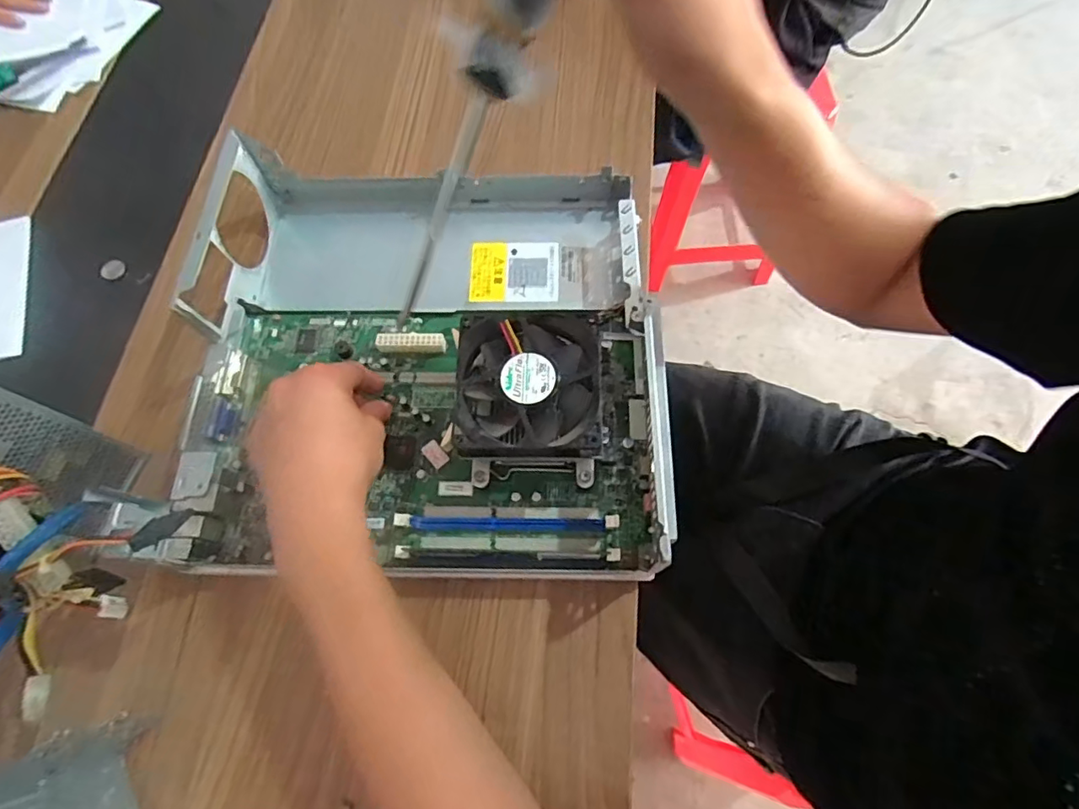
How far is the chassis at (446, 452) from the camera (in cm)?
40.7
